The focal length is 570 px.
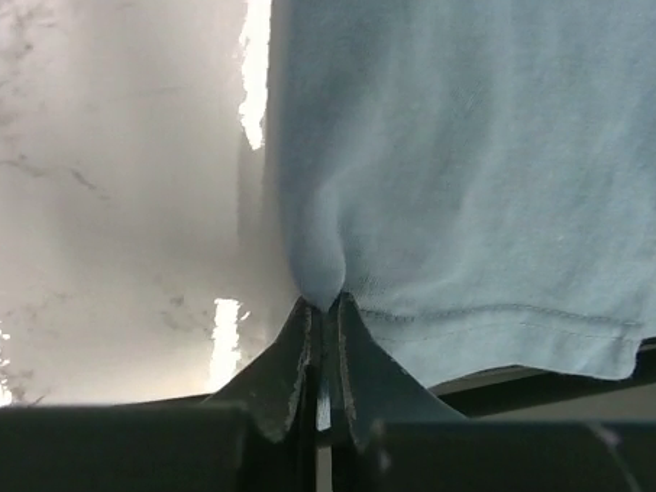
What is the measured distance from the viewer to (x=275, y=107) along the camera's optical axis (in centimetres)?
11.8

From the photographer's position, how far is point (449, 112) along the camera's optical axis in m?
0.133

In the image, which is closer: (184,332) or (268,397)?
(268,397)

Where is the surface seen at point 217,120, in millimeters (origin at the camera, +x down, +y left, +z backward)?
(-25, 22, -115)

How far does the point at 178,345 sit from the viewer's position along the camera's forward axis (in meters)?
0.143

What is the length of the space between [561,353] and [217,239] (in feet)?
0.403

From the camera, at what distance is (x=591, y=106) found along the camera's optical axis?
0.146 meters

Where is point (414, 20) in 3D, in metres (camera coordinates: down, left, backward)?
(-0.047, -0.018, -0.117)

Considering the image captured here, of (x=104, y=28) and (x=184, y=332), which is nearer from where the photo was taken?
(x=104, y=28)

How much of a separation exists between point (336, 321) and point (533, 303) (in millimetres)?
85

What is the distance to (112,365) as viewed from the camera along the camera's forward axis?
0.454ft

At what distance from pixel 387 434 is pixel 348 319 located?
86 millimetres

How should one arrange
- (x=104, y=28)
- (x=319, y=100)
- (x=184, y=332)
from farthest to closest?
(x=184, y=332), (x=319, y=100), (x=104, y=28)

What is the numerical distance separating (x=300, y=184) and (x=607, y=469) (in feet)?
0.335

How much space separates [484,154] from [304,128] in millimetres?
49

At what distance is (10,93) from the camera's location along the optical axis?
0.098 metres

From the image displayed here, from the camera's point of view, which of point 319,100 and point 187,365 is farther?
point 187,365

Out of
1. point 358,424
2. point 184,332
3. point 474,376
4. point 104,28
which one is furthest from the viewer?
point 474,376

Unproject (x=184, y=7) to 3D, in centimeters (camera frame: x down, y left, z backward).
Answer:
(-4.3, 2.6, -10.1)

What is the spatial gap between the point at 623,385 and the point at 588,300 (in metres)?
0.087

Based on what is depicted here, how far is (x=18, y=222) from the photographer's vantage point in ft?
0.363

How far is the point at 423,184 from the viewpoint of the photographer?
142 mm

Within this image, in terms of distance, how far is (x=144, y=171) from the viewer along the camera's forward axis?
4.51 inches
